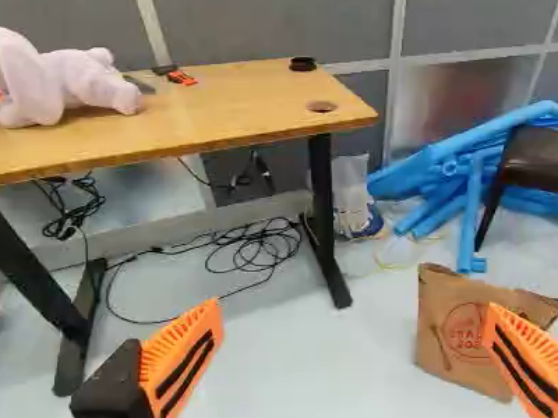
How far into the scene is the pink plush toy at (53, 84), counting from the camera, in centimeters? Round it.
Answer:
82
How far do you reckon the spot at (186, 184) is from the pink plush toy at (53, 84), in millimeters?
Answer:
710
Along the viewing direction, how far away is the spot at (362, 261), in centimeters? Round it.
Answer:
138
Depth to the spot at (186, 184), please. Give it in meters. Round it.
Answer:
1.51
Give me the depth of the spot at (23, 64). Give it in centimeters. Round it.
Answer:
77
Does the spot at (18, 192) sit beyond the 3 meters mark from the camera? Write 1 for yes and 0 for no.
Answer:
0
